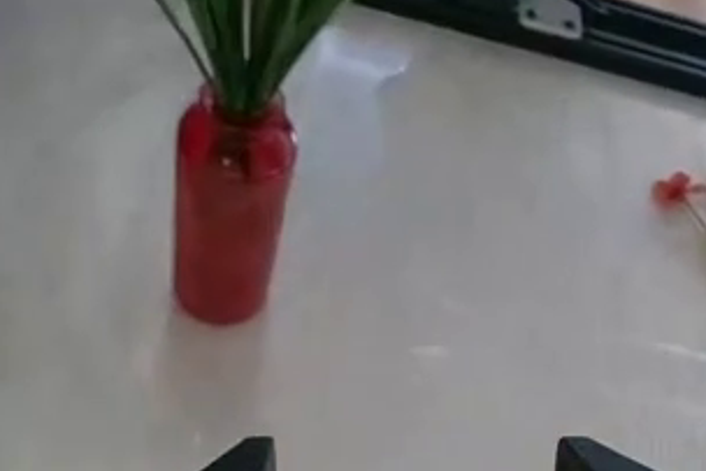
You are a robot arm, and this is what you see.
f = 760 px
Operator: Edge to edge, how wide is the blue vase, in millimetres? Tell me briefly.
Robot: I can't spot any blue vase.
Operator: Locate the red vase with one point.
Robot: [233, 203]
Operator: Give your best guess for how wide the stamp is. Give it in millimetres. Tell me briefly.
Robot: I can't find the stamp in this picture.
